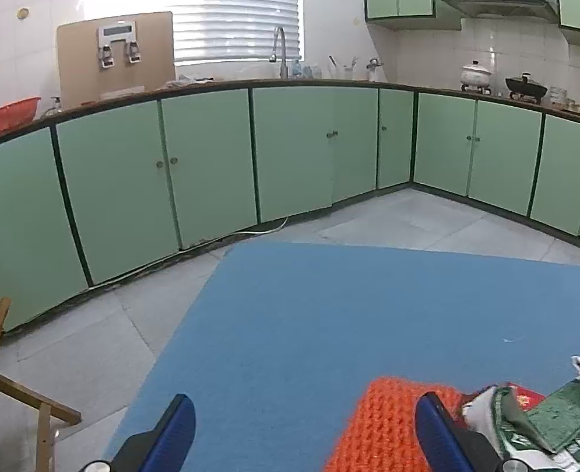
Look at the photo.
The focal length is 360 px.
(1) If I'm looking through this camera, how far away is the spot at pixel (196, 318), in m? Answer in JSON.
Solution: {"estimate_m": 0.343}
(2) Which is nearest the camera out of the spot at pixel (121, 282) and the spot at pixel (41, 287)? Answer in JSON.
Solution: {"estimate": "spot at pixel (41, 287)"}
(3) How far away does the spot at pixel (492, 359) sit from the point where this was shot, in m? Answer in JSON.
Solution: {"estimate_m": 0.260}
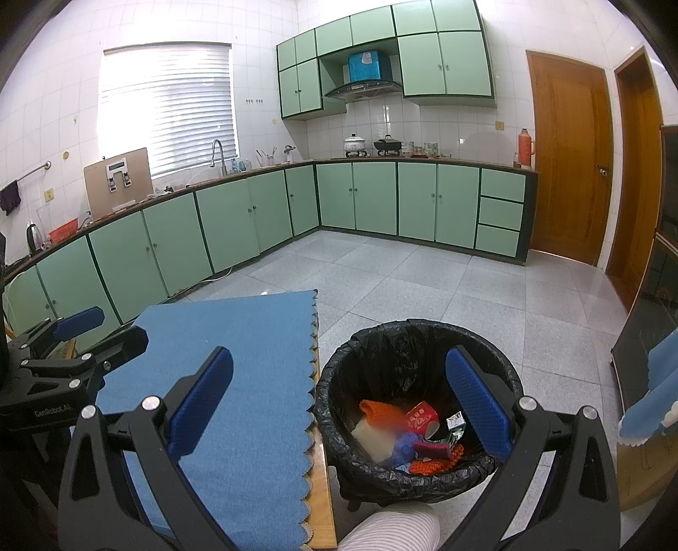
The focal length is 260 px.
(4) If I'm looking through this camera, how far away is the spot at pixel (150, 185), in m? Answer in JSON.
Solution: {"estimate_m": 1.447}
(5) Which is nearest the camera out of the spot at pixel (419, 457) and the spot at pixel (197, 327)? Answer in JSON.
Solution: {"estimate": "spot at pixel (419, 457)"}
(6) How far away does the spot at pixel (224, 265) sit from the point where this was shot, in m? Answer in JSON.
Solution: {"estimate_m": 1.960}
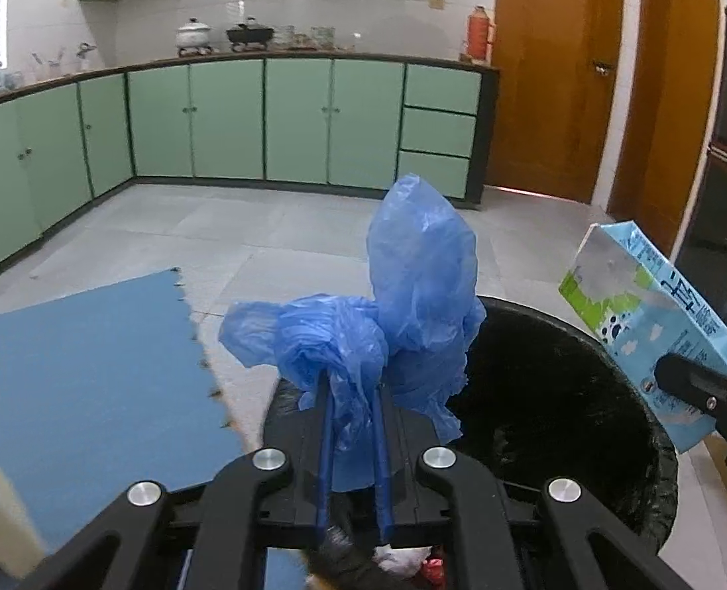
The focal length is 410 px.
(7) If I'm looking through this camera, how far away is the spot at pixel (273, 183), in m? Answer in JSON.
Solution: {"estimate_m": 2.143}
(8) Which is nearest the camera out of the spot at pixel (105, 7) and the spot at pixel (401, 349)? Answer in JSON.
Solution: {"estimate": "spot at pixel (401, 349)"}
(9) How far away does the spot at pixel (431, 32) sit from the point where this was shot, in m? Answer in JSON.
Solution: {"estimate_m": 2.018}
